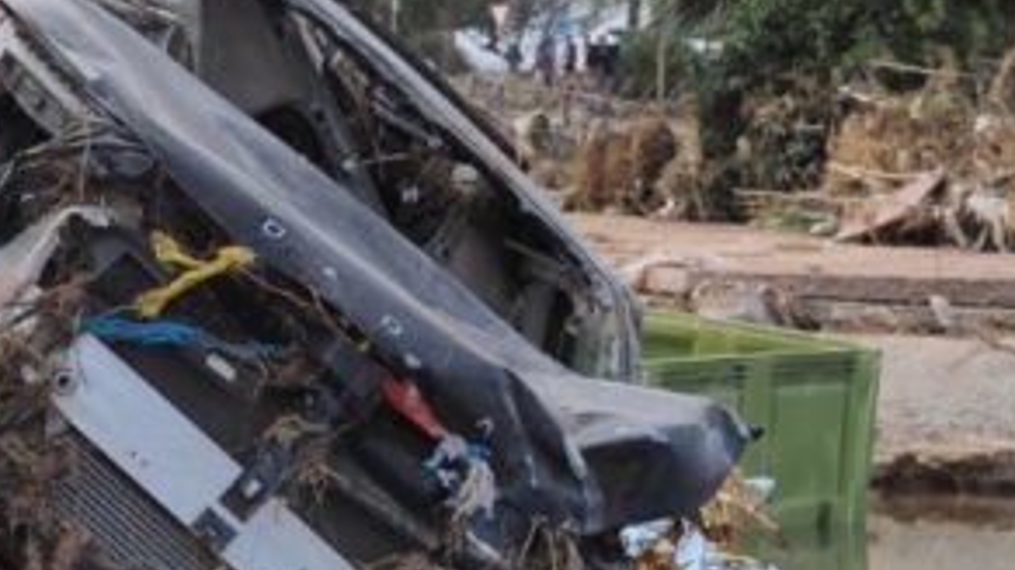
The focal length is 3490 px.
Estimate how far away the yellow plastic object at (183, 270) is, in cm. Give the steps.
Edge pixels: (127, 309), (255, 256)
True size ≈ 27.1 cm
Apparent size = sqrt((255 - 127)^2 + (309 - 256)^2) = 139 px
Distance = focal length * true size / apparent size = 3490 * 27.1 / 139 = 680.4 cm
